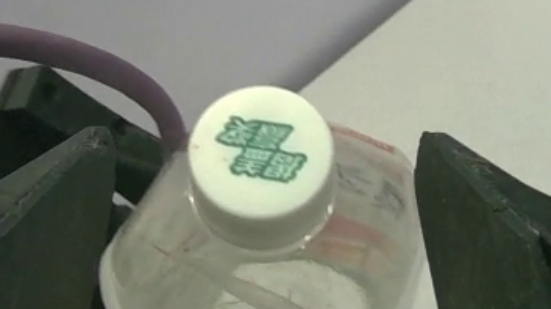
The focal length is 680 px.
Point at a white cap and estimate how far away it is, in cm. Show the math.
Position in the image: (259, 138)
Endpoints: (258, 86), (264, 248)
Size in pixels = sqrt((264 - 258)^2 + (248 - 86)^2) = 162 px
Real size: about 3.3 cm
Distance from the camera = focal length * real size / size in pixels = 680 * 3.3 / 162 = 13.9 cm
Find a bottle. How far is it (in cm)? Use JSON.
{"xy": [259, 270], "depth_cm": 15.3}
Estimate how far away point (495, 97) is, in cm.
77.0
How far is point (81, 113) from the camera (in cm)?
26.5
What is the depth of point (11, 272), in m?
0.085
